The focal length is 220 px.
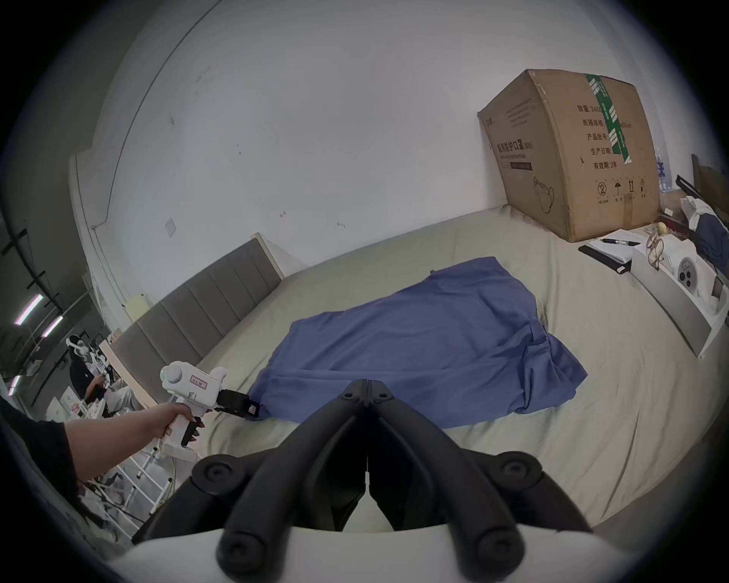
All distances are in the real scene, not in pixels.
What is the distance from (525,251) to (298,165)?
119.0cm

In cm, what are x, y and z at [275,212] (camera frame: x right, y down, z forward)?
(-57.7, -51.5, 126.9)

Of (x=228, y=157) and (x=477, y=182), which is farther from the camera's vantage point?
(x=228, y=157)

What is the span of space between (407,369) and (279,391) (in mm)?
288

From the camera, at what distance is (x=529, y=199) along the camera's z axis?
2.054 ft

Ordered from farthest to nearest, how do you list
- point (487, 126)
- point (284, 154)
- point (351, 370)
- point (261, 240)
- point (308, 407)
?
point (261, 240), point (284, 154), point (487, 126), point (351, 370), point (308, 407)

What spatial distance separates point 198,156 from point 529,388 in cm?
212.9

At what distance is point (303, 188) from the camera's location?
3.769ft

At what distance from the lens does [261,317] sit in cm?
93.7

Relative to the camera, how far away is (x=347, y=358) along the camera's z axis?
1.466 feet

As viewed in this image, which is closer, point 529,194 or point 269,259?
point 529,194

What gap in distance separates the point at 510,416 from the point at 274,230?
4.906 ft

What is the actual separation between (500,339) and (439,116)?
1.056 meters

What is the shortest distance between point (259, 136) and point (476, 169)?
126.5cm

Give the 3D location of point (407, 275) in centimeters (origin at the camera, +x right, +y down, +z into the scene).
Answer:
(13.7, -5.2, 66.6)

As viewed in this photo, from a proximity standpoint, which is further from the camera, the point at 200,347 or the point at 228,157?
the point at 228,157

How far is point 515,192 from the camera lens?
0.744 m

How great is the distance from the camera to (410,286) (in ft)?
1.973

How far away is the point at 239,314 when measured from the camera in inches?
42.63

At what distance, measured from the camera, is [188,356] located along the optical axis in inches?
29.38

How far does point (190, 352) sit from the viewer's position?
0.764 m

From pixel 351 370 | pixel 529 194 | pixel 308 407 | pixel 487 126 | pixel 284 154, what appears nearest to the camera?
pixel 308 407

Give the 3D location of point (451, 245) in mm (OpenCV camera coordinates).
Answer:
(315, -170, 729)
